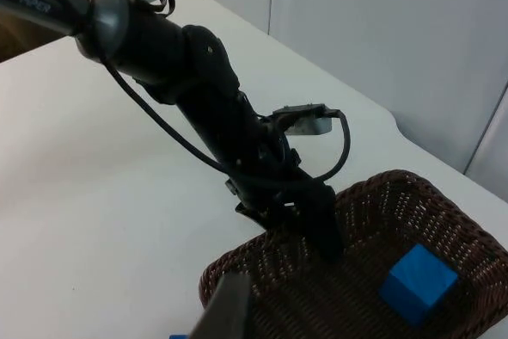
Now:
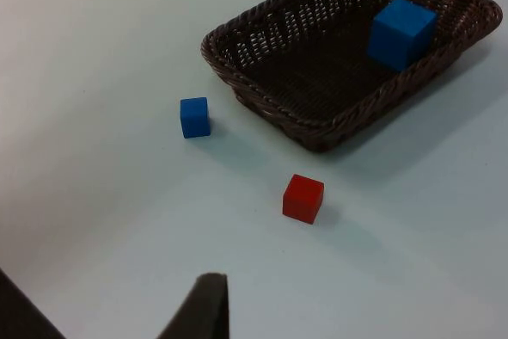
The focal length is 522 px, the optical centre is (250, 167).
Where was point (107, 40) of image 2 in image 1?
[109, 219]
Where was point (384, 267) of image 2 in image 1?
out of view
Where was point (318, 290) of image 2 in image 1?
out of view
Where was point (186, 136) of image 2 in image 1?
out of view
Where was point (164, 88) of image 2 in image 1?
[158, 298]
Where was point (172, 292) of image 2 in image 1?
out of view
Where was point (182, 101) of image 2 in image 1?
[171, 337]
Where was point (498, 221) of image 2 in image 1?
out of view
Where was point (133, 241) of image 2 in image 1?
out of view
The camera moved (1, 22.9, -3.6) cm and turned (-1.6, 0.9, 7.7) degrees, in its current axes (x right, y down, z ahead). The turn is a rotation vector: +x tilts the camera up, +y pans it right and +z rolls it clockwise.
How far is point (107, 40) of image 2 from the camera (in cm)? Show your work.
Same point in image 1: (109, 219)
Lens distortion: small
Without the rotation = (109, 219) rotated by (1.6, -0.9, -7.7) degrees = (108, 224)
Parallax in y = 224 − 40 = 184 px
Pixels from centre = 224 − 167 = 57 px
Depth = (focal length × move down − pixels from centre × move ahead) ÷ parallax = (522 × 22.9 − 57 × (-3.6)) ÷ 184 = (11953.8 − (-205.2)) ÷ 184 = 12159 ÷ 184 = 66.1 cm
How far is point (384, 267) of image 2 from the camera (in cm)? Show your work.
Same point in image 1: out of view, so can't triangulate
Depth by eye ≈ 44.1 cm
